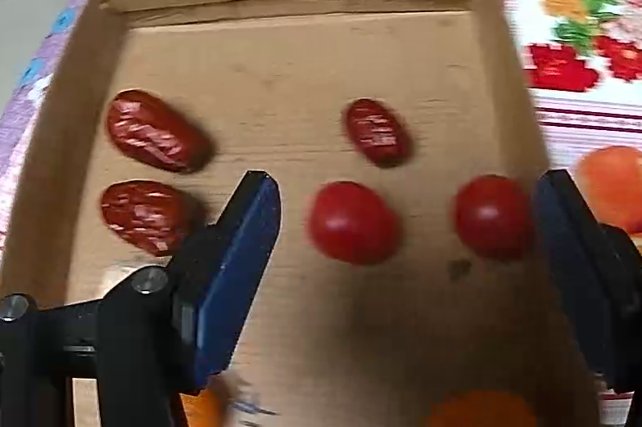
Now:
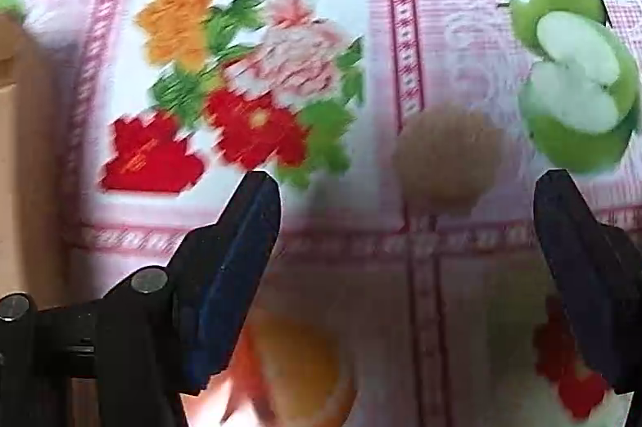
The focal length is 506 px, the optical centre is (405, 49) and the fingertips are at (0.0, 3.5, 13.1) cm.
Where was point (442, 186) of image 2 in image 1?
out of view
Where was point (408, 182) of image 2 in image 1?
out of view
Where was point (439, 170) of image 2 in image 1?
out of view
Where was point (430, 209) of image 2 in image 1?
out of view
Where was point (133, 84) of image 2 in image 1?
[537, 25]
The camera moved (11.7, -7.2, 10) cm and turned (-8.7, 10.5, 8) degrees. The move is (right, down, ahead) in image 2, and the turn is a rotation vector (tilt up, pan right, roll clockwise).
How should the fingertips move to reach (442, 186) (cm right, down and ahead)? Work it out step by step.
Same point in image 1: out of view, so can't triangulate
Estimated depth ≈ 13.2 cm
Right of the camera = (x - centre x) × depth / focal length = (442 - 405) × 13.2 / 506 = 1.0 cm
Down from the camera = (y - centre y) × depth / focal length = (186 - 49) × 13.2 / 506 = 3.6 cm
From the fingertips = (right, down, depth) - fingertips = (1.0, 3.6, 13.2) - (0.0, 3.5, 13.1) = (1.0, 0.1, 0.1) cm
Between the fingers? yes
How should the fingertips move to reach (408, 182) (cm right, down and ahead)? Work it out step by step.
Same point in image 1: out of view, so can't triangulate
Estimated depth ≈ 13.2 cm
Right of the camera = (x - centre x) × depth / focal length = (408 - 405) × 13.2 / 506 = 0.1 cm
Down from the camera = (y - centre y) × depth / focal length = (182 - 49) × 13.2 / 506 = 3.5 cm
From the fingertips = (right, down, depth) - fingertips = (0.1, 3.5, 13.2) - (0.0, 3.5, 13.1) = (0.1, 0.0, 0.1) cm
Between the fingers? yes
